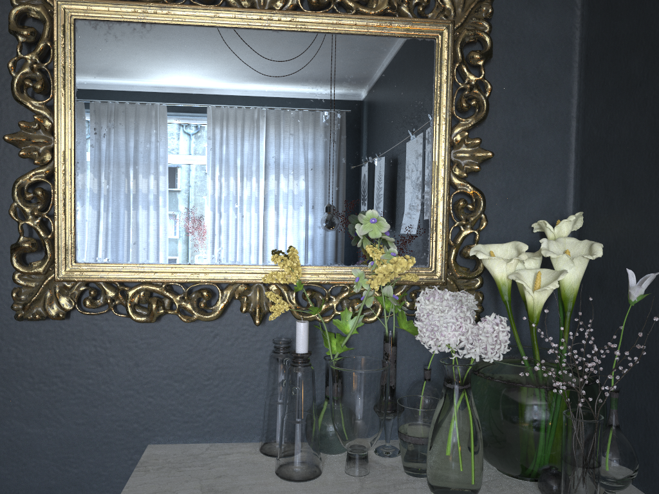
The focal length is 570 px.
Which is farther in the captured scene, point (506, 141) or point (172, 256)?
point (506, 141)

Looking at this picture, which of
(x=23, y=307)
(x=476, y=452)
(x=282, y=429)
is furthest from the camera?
(x=23, y=307)

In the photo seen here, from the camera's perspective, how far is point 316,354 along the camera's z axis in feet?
4.35

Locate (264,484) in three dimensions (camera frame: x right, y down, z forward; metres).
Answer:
(-0.13, 0.44, 1.11)

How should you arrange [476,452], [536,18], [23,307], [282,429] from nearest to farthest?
[476,452], [282,429], [23,307], [536,18]

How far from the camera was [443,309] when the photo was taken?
92 cm

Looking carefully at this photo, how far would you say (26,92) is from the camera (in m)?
1.20

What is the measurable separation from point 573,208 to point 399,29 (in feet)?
1.93

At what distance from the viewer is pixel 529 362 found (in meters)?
1.29

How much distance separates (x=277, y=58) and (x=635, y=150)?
0.77m

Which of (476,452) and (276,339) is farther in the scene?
(276,339)

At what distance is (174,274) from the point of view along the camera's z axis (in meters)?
1.25

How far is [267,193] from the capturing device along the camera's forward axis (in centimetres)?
127

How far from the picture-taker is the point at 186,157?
125 centimetres

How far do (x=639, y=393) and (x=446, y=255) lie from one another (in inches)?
18.7

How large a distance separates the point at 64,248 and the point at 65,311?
137 mm

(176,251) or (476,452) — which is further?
(176,251)

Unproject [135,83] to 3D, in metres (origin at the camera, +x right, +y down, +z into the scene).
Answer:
(-0.42, -0.37, 1.23)

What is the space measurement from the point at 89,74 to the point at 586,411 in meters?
1.19

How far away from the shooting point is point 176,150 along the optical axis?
1249 mm

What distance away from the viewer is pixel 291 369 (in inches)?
44.6

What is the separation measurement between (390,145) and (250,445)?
76 cm

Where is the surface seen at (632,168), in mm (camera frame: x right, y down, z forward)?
(612, -177, 1151)
